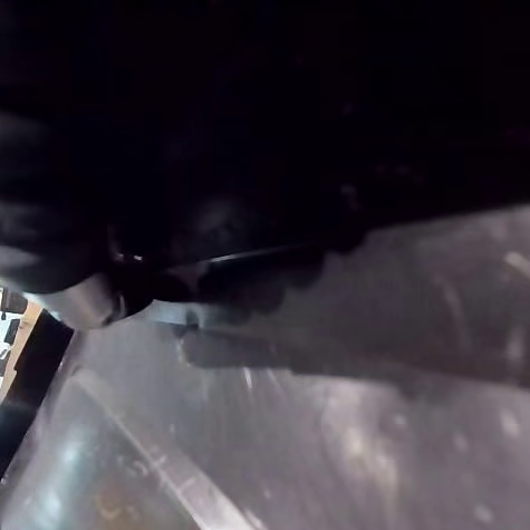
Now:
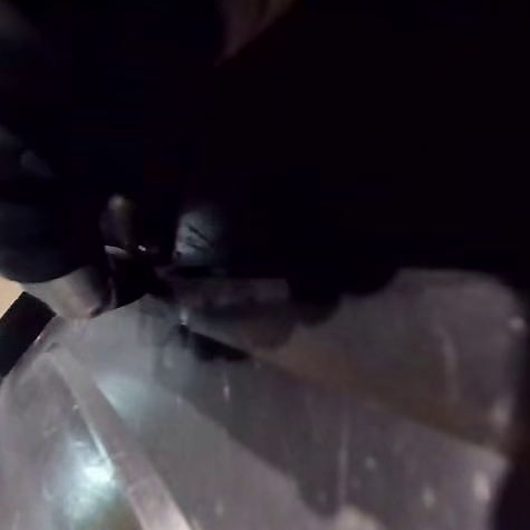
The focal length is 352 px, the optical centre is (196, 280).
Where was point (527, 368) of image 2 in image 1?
on the gripper
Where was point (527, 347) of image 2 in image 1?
on the gripper
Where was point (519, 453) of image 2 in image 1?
on the gripper
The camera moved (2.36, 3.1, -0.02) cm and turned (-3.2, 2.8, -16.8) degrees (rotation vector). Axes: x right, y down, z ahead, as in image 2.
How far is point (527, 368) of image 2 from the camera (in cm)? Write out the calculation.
Same point in image 1: it moves with the camera, so can't triangulate
Estimated depth: about 5.2 cm
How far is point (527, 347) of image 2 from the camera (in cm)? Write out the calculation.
Same point in image 1: it moves with the camera, so can't triangulate
Estimated depth: about 5.4 cm
